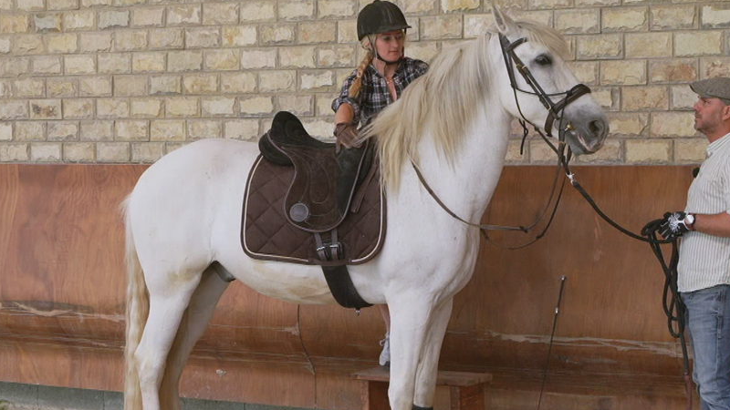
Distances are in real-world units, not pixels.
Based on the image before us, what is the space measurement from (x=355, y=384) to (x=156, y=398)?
104cm

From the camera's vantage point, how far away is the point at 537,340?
4.86 metres

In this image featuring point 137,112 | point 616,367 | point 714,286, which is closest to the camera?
point 714,286

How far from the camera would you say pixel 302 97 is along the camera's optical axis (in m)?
6.84

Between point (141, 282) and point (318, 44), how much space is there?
247cm

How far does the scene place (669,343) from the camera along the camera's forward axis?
15.0ft

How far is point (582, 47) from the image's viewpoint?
6.12 m

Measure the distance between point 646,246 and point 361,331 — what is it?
138 centimetres

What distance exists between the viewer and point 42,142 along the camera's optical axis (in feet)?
25.4

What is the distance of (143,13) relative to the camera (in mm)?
7323

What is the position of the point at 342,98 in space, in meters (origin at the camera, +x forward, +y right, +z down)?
(4.51, -0.09, -0.42)

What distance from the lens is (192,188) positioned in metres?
4.61

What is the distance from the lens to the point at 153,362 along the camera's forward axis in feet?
15.4

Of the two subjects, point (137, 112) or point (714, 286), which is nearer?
point (714, 286)

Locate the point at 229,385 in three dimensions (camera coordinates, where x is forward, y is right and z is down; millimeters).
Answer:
(5696, -685, 916)

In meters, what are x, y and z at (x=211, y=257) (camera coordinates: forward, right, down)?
(4.61, -0.63, 0.21)

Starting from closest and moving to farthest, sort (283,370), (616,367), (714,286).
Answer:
(714,286)
(616,367)
(283,370)

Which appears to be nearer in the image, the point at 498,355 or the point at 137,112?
the point at 498,355

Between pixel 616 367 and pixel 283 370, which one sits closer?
pixel 616 367

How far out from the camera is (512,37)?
4126mm

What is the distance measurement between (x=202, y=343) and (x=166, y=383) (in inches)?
33.0

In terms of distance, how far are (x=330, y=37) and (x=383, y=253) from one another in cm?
279

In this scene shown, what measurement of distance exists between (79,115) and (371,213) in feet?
12.7
